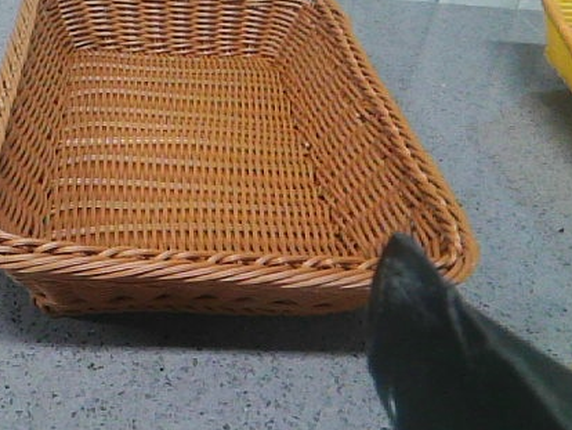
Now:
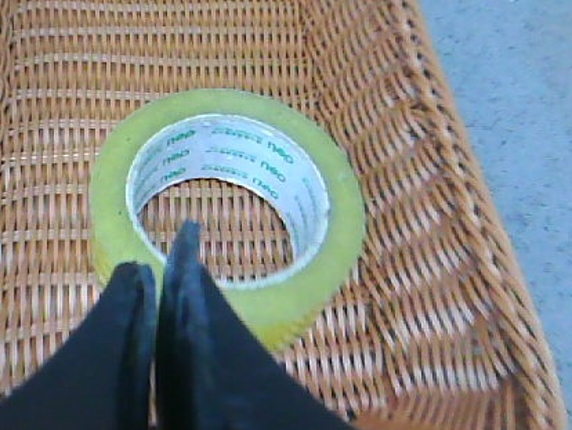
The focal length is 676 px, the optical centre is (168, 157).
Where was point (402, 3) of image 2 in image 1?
[350, 48]
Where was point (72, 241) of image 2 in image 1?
[112, 185]
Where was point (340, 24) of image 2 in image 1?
[309, 74]
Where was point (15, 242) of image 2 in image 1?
[69, 185]
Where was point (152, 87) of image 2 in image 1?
[171, 109]
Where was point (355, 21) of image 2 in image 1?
[319, 68]
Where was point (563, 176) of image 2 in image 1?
[489, 183]
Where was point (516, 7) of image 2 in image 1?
[447, 91]
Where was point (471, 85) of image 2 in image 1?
[414, 130]
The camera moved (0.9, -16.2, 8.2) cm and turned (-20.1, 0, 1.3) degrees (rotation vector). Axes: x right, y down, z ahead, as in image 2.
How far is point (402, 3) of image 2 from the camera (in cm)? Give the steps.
Same point in image 1: (350, 48)
Lens distortion: small
Without the rotation = (350, 48) rotated by (20.1, 0, -1.3) degrees = (368, -227)
Parallax in y = -227 − 3 = -230 px
Pixels from centre = -227 − 157 = -384 px
Depth = (focal length × move down − pixels from centre × move ahead) / parallax = (676 × (-16.2) − (-384) × 8.2) / (-230) = (-10951.2 − (-3148.8)) / (-230) = -7802.4 / (-230) = 33.9 cm
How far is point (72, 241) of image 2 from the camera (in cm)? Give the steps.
Same point in image 1: (112, 185)
Lens distortion: small
Without the rotation = (112, 185) rotated by (20.1, 0, -1.3) degrees = (107, -58)
Parallax in y = -58 − 241 = -299 px
Pixels from centre = -58 − 157 = -215 px
Depth = (focal length × move down − pixels from centre × move ahead) / parallax = (676 × (-16.2) − (-215) × 8.2) / (-299) = (-10951.2 − (-1763)) / (-299) = -9188.2 / (-299) = 30.7 cm
